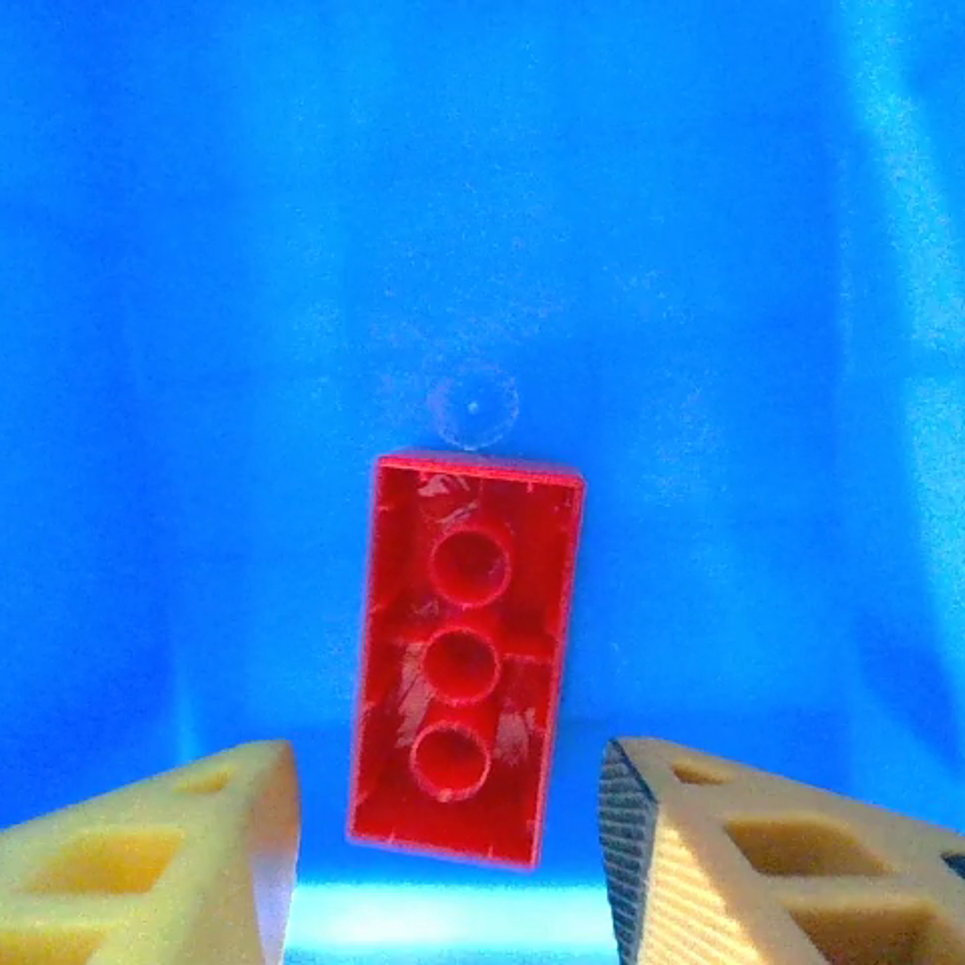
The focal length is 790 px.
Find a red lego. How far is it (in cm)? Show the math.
Location: (475, 537)
Edge pixels: (434, 852), (482, 459)
Size in the image = √((482 − 434)² + (852 − 459)²) = 396 px
Real size ≈ 6.6 cm
Distance from the camera = focal length × real size / size in the image = 790 × 6.6 / 396 = 13.2 cm
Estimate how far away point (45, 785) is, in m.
0.115
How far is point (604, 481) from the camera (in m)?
0.140
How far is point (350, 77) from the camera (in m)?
0.139
